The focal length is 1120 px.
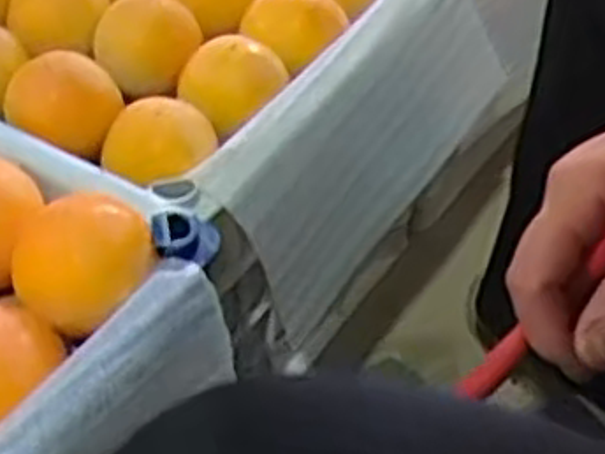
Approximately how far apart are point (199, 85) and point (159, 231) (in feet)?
0.43

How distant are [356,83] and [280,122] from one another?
0.218 ft

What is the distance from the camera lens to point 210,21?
28.66 inches

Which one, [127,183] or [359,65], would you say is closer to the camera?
[127,183]

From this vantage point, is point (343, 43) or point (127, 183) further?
point (343, 43)

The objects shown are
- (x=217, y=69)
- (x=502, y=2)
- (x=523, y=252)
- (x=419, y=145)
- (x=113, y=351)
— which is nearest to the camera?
(x=523, y=252)

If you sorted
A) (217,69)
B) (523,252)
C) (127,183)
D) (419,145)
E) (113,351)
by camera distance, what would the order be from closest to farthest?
1. (523,252)
2. (113,351)
3. (127,183)
4. (217,69)
5. (419,145)

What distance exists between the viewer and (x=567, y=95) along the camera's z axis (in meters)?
0.63

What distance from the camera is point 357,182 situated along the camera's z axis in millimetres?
634

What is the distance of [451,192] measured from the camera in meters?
0.90

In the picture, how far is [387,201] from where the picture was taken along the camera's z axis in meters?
0.66

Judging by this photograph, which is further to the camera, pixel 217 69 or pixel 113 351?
pixel 217 69

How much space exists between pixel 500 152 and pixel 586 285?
55.2cm

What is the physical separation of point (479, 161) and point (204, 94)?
1.205ft

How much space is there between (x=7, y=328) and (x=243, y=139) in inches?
6.41

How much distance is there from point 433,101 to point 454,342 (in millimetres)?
207

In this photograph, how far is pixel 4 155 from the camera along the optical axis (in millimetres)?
557

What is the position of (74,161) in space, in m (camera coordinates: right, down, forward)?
(-0.114, -0.033, 0.556)

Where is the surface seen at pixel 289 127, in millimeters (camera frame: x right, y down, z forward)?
(-7, -52, 589)

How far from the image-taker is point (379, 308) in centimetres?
86.6

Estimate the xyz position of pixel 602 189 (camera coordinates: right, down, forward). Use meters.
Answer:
(0.100, -0.013, 0.386)

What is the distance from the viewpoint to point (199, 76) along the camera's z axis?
23.98 inches

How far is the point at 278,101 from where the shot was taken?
0.59 m
